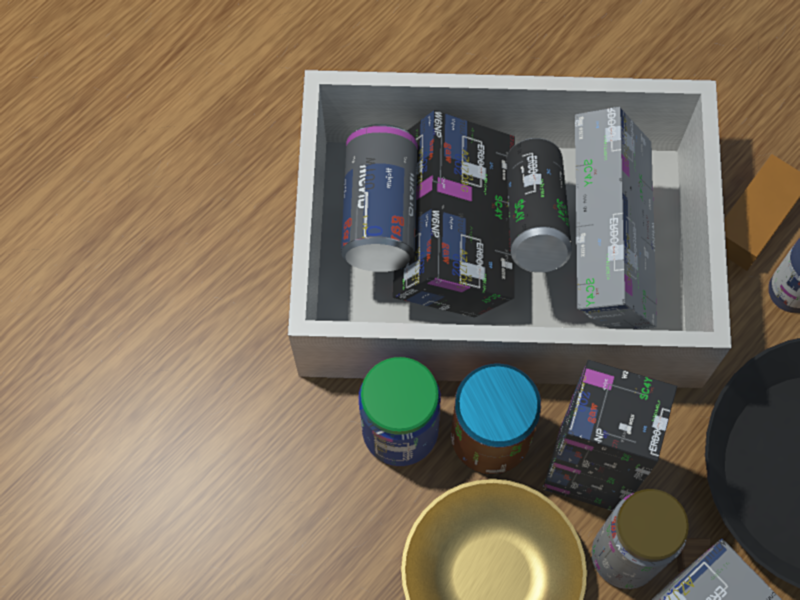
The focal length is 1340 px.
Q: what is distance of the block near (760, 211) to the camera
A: approximately 1.28 m
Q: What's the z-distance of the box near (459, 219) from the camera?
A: approximately 1.22 m
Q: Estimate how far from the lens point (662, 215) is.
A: approximately 1.32 m
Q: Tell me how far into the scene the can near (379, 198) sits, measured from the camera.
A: approximately 1.19 m
